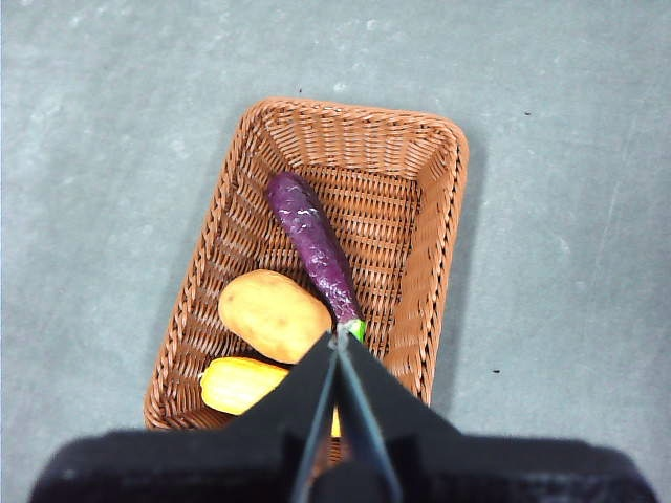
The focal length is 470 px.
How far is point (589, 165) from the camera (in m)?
0.428
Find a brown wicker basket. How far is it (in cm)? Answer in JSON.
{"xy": [369, 225], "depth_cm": 42.4}
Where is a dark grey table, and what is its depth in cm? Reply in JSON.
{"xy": [94, 157], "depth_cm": 48.2}
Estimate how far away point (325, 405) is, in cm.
9.5
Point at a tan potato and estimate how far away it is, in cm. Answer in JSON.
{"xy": [273, 314], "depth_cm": 33.7}
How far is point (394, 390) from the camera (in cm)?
9.4
